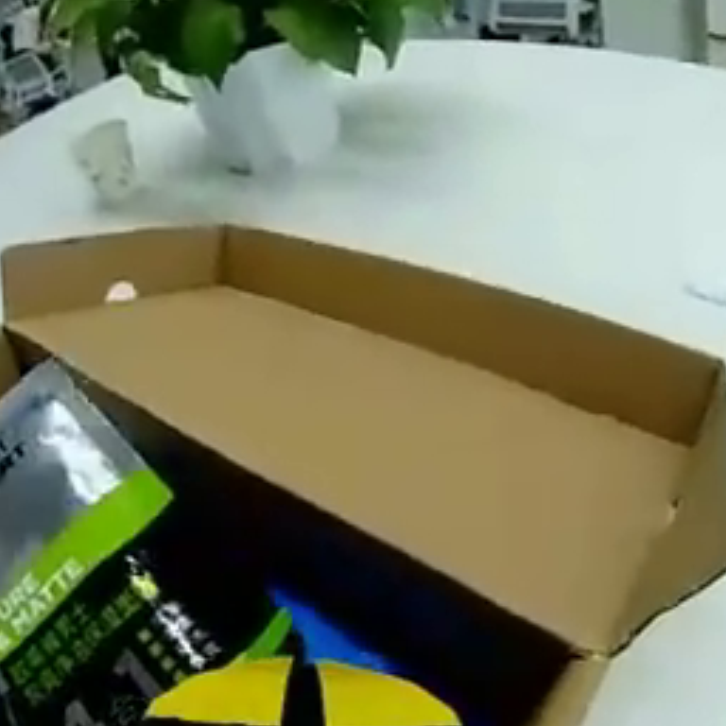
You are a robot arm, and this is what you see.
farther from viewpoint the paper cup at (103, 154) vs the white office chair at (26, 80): The white office chair.
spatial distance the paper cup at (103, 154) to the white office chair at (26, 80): 5.021 meters.
